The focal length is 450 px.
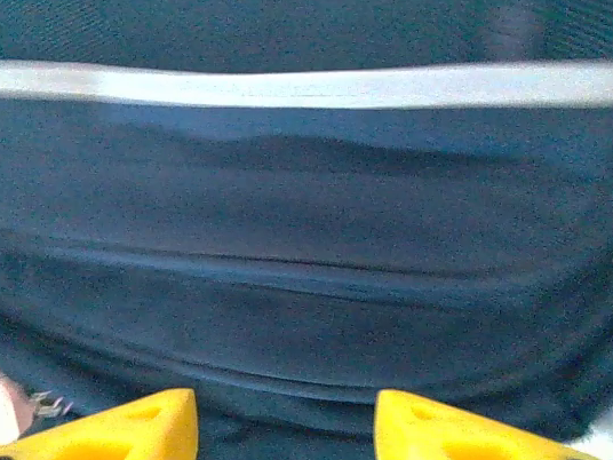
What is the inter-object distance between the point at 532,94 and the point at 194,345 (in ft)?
0.396

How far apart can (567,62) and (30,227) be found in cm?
17.4

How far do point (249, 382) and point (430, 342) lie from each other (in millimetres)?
56

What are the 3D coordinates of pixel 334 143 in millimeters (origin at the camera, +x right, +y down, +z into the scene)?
(8, -25, 131)

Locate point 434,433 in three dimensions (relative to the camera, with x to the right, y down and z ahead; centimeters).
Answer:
(2.1, 3.3, 7.2)

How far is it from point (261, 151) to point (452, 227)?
0.059 meters

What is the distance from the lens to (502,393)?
12.7cm

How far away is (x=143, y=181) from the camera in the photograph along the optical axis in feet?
0.476

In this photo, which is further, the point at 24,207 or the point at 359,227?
the point at 24,207

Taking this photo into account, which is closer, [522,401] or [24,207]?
[522,401]

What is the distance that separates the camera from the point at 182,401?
0.081 m

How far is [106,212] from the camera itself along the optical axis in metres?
0.148

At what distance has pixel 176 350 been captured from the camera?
0.144 meters

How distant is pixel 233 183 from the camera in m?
0.138

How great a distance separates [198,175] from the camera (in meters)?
0.141

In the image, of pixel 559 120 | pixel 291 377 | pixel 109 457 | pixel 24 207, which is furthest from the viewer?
pixel 24 207

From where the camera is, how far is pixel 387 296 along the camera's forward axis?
130mm

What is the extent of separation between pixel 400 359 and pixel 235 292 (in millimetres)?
55

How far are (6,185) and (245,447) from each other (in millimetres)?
128

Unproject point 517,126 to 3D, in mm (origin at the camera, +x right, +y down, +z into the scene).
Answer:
(54, -26, 117)

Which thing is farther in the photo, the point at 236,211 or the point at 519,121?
the point at 236,211

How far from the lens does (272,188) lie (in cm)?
13.6

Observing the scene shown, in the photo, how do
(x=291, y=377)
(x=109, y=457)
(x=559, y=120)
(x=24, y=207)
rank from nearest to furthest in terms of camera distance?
1. (x=109, y=457)
2. (x=559, y=120)
3. (x=291, y=377)
4. (x=24, y=207)
